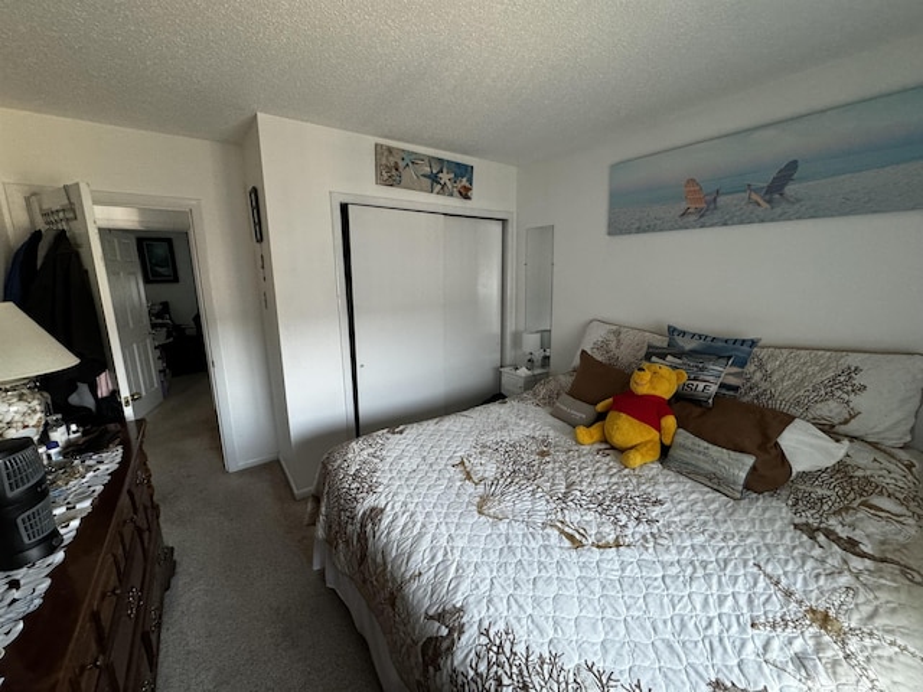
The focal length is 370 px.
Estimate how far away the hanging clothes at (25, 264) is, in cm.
182.0
